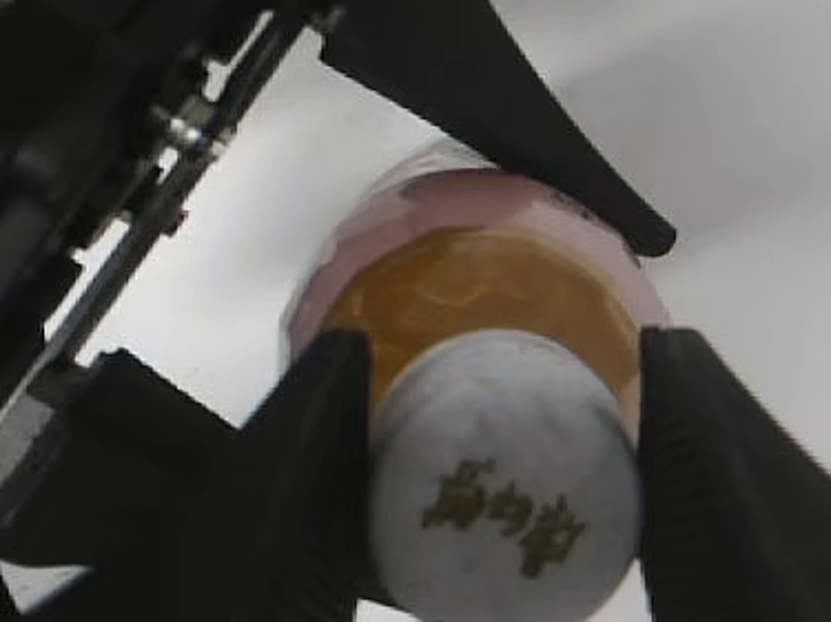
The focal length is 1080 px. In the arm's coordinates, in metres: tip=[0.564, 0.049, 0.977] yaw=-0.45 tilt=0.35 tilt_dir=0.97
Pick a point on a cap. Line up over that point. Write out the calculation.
Cap: pixel (508, 485)
Where the gripper would land: (508, 412)
Error right in the image ≈ 0.000 m
Error up in the image ≈ -0.004 m
Image right, in the arm's axes = (cos(yaw), sin(yaw)) = (cos(-0.45), sin(-0.45)) = (0.900, -0.435)
Image up, in the arm's axes = (-sin(yaw), cos(yaw)) = (0.435, 0.900)
Move = error right · image right + error up · image up = 0.000 · (0.900, -0.435) + (-0.004) · (0.435, 0.900) = (-0.002, -0.004) m
New position = tip + move = (0.564, 0.049) + (-0.002, -0.004) = (0.562, 0.045) m
Distance to move = √((-0.002)² + (-0.004)²) = 0.004 m
Lined up before moving (within 0.02 m)? 0.004 < 0.02, so yes
